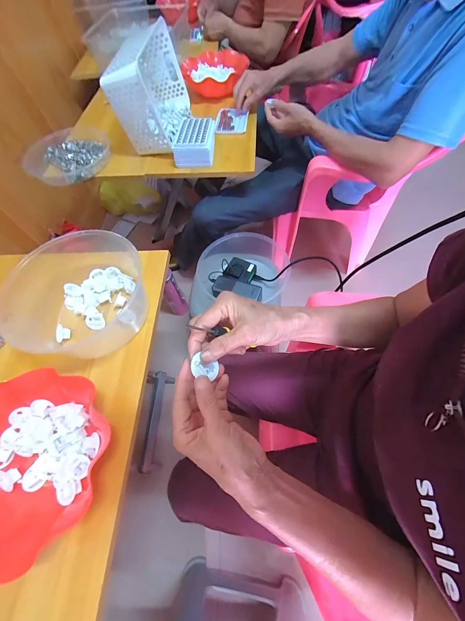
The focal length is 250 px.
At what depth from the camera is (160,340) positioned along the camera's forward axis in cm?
103.7

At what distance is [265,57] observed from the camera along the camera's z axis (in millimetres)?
1029

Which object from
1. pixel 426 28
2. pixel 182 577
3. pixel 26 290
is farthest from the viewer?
pixel 182 577

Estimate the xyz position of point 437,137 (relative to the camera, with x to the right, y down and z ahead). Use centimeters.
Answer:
(44.5, -37.2, 54.1)

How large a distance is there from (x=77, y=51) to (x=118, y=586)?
6.331 ft

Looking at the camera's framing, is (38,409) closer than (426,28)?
Yes

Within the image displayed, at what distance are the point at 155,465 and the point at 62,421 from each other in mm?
530

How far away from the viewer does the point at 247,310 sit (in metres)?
0.273

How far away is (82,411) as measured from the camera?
386mm

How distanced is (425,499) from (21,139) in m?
1.382

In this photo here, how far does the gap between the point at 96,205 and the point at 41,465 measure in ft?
4.114

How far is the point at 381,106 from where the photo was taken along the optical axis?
0.628 m

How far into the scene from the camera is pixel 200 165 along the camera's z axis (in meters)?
0.689

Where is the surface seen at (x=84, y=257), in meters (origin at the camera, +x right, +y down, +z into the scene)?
(-0.323, -0.116, 0.567)

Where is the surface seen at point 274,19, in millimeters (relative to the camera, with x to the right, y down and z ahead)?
(146, -996, 873)

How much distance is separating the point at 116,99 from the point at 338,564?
0.910 meters

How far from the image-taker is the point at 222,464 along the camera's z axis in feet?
0.743

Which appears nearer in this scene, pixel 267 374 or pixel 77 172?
pixel 267 374

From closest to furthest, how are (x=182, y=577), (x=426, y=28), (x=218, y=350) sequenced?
(x=218, y=350), (x=426, y=28), (x=182, y=577)

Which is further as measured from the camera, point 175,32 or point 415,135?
point 175,32

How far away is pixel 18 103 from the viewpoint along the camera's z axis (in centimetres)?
89.6

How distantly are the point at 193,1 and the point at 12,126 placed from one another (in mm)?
1071

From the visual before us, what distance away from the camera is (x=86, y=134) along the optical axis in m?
0.789
